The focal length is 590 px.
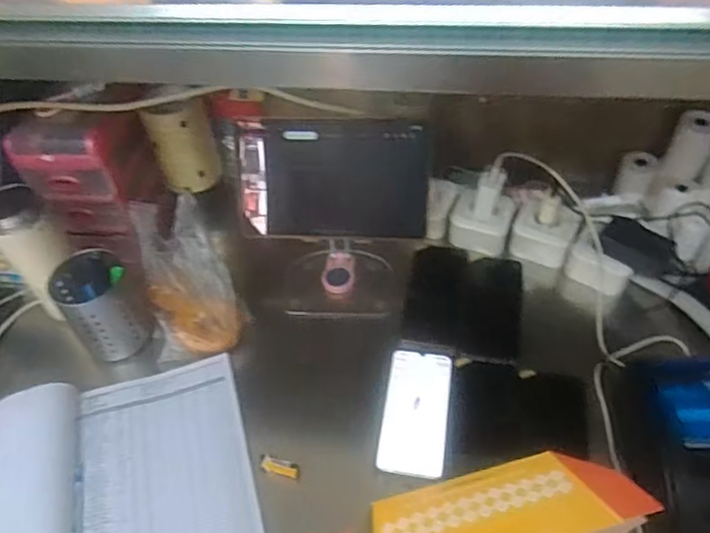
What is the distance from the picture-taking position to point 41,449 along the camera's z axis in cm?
67.4

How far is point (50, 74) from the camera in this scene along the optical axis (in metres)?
0.784

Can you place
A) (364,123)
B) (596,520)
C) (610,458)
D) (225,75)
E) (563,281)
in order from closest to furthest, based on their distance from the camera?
1. (596,520)
2. (610,458)
3. (364,123)
4. (563,281)
5. (225,75)

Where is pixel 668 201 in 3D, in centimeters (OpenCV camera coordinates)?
(43.8, -9.0, 83.0)

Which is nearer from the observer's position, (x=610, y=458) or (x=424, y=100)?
(x=610, y=458)

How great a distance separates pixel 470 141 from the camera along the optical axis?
3.288 ft

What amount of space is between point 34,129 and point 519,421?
2.370 ft

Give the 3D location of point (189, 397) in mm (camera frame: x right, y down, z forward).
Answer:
(-208, 164, 732)

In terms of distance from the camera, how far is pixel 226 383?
0.739m

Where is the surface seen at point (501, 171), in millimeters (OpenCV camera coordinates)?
(197, -128, 796)

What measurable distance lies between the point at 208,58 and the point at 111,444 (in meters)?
0.558

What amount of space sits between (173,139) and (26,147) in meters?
0.192

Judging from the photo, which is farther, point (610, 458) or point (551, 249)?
point (551, 249)

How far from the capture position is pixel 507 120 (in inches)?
37.84

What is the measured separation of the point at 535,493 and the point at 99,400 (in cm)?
62.1

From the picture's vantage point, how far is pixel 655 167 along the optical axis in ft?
2.744

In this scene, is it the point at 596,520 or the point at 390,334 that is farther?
the point at 390,334

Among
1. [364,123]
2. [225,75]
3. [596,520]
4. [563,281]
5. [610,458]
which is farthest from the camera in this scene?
[225,75]

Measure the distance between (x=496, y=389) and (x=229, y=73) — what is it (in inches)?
24.04

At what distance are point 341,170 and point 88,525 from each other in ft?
1.662

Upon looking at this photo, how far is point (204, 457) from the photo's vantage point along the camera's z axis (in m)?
0.673

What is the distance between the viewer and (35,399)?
71.0cm

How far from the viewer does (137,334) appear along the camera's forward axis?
0.771 meters
